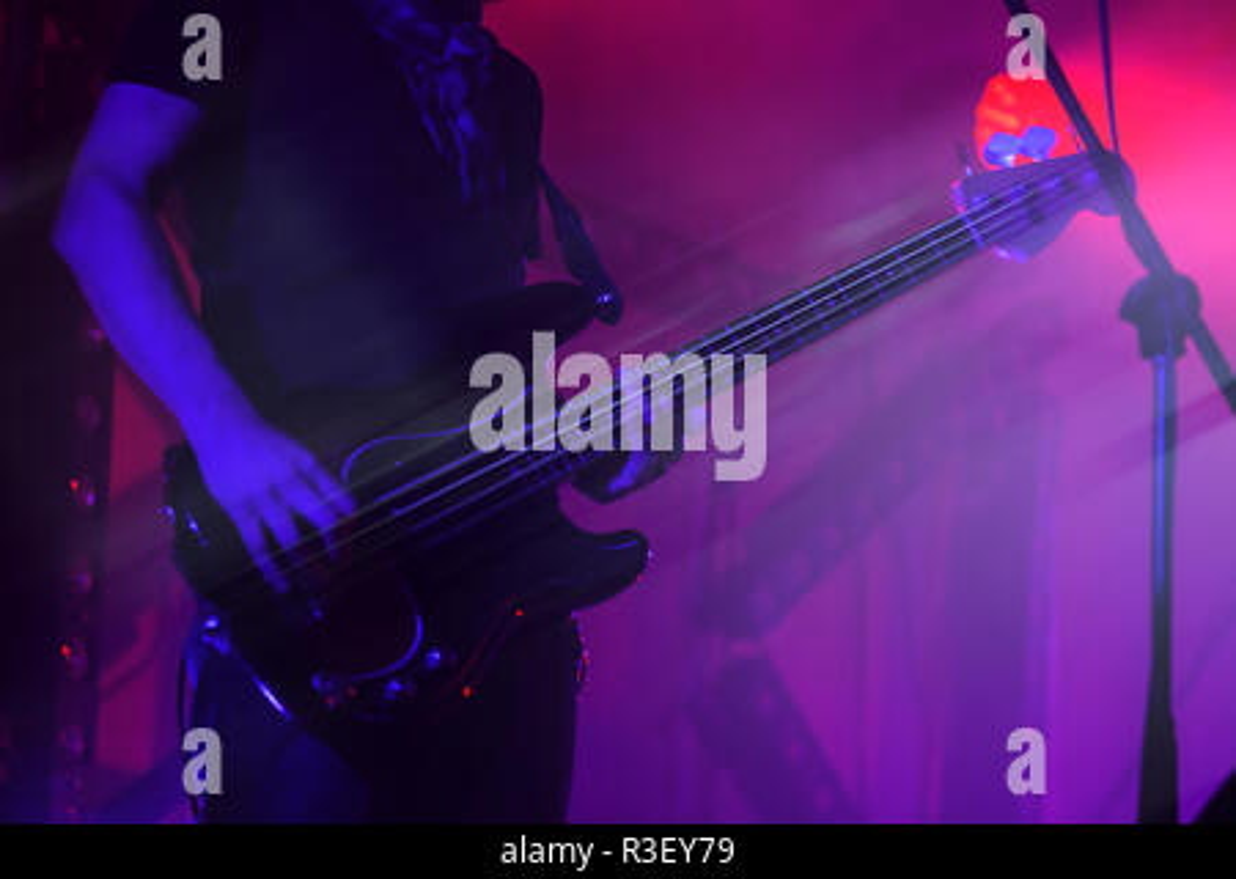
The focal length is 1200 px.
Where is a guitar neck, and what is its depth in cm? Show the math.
Position in the image: (891, 270)
Endpoints: (677, 352), (1094, 177)
Apparent span = sqrt((1094 - 677)**2 + (352 - 177)**2) = 452 px
Real span ~ 47.0 cm
Distance = focal length * real span / apparent span = 1200 * 47.0 / 452 = 124.8 cm
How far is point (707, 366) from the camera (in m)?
1.173
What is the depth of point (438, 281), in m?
1.161
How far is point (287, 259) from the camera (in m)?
1.080
